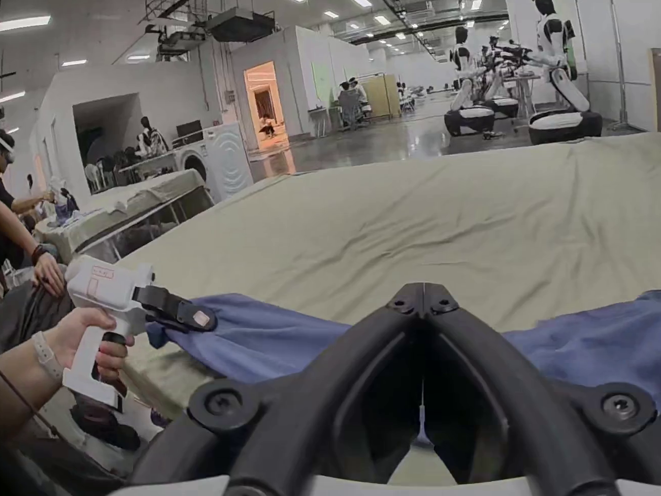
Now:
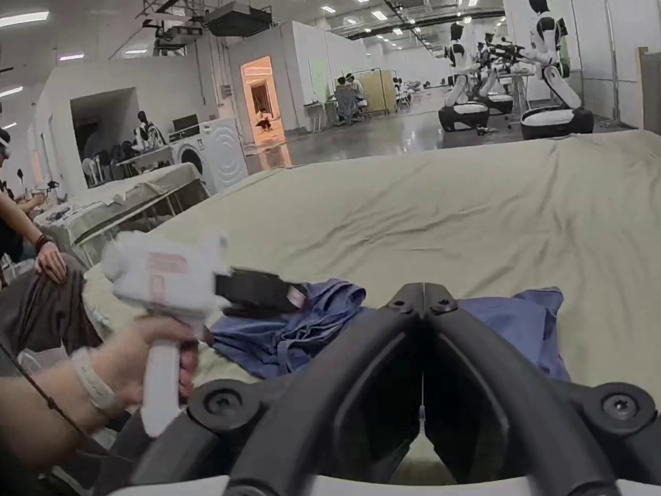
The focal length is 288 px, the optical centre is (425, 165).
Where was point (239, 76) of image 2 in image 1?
[243, 82]
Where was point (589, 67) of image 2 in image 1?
[595, 69]
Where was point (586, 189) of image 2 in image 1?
[611, 194]
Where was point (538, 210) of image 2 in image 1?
[566, 218]
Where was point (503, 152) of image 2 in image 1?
[519, 156]
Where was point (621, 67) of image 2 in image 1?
[627, 69]
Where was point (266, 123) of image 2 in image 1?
[270, 128]
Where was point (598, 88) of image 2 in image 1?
[605, 90]
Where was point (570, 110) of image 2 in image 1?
[579, 113]
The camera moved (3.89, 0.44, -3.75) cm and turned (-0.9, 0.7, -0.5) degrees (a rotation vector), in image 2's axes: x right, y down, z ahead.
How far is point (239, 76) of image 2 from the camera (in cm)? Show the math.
In image 1: (243, 82)
Lens distortion: too large to triangulate
Depth ≈ 689.5 cm
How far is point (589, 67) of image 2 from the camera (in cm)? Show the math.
In image 1: (595, 69)
Lens distortion: too large to triangulate
Depth ≈ 352.2 cm
